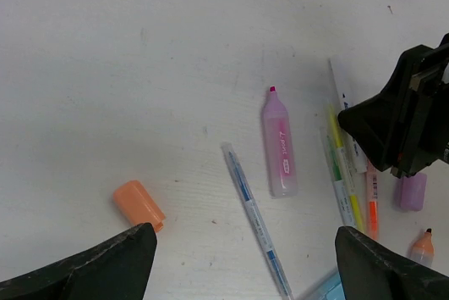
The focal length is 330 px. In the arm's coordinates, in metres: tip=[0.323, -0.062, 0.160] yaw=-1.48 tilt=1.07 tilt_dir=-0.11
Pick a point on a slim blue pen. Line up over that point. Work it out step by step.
Slim blue pen: pixel (238, 177)
Going straight down, the gripper lands at: (194, 239)
Offset right in the image: about 0.036 m
Offset up in the image: about 0.055 m
Image right, in the arm's axes = (cos(yaw), sin(yaw)) = (cos(-1.48), sin(-1.48)) = (0.091, -0.996)
Image up, in the arm's axes = (-sin(yaw), cos(yaw)) = (0.996, 0.091)
Move = offset right * image right + offset up * image up = 0.036 * (0.091, -0.996) + 0.055 * (0.996, 0.091) = (0.058, -0.031) m
New position = tip + move = (0.323, -0.062) + (0.058, -0.031) = (0.381, -0.093) m
Length of the move = sqrt(0.058^2 + (-0.031)^2) = 0.066 m
Lined up before moving (within 0.02 m)? 0.066 >= 0.02, so no
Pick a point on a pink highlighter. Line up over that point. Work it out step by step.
Pink highlighter: pixel (280, 154)
Going straight down, the gripper lands at: (194, 239)
Offset right in the image: about 0.071 m
Offset up in the image: about 0.076 m
Image right, in the arm's axes = (cos(yaw), sin(yaw)) = (cos(-1.48), sin(-1.48)) = (0.091, -0.996)
Image up, in the arm's axes = (-sin(yaw), cos(yaw)) = (0.996, 0.091)
Move = offset right * image right + offset up * image up = 0.071 * (0.091, -0.996) + 0.076 * (0.996, 0.091) = (0.082, -0.064) m
New position = tip + move = (0.323, -0.062) + (0.082, -0.064) = (0.405, -0.126) m
Length of the move = sqrt(0.082^2 + (-0.064)^2) = 0.104 m
Lined up before moving (within 0.02 m)? 0.104 >= 0.02, so no
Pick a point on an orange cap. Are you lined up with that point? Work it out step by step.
Orange cap: pixel (133, 200)
Going straight down, the gripper lands at: (194, 239)
Offset right in the image: about -0.051 m
Offset up in the image: about 0.029 m
Image right, in the arm's axes = (cos(yaw), sin(yaw)) = (cos(-1.48), sin(-1.48)) = (0.091, -0.996)
Image up, in the arm's axes = (-sin(yaw), cos(yaw)) = (0.996, 0.091)
Move = offset right * image right + offset up * image up = -0.051 * (0.091, -0.996) + 0.029 * (0.996, 0.091) = (0.024, 0.053) m
New position = tip + move = (0.323, -0.062) + (0.024, 0.053) = (0.347, -0.009) m
Length of the move = sqrt(0.024^2 + 0.053^2) = 0.058 m
Lined up (within 0.02 m)? 0.058 >= 0.02, so no
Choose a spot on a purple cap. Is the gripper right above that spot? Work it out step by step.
Purple cap: pixel (413, 186)
Going straight down, the gripper lands at: (194, 239)
Offset right in the image: about 0.217 m
Offset up in the image: about 0.055 m
Image right, in the arm's axes = (cos(yaw), sin(yaw)) = (cos(-1.48), sin(-1.48)) = (0.091, -0.996)
Image up, in the arm's axes = (-sin(yaw), cos(yaw)) = (0.996, 0.091)
Move = offset right * image right + offset up * image up = 0.217 * (0.091, -0.996) + 0.055 * (0.996, 0.091) = (0.075, -0.211) m
New position = tip + move = (0.323, -0.062) + (0.075, -0.211) = (0.398, -0.273) m
Length of the move = sqrt(0.075^2 + (-0.211)^2) = 0.224 m
Lined up (within 0.02 m)? 0.224 >= 0.02, so no
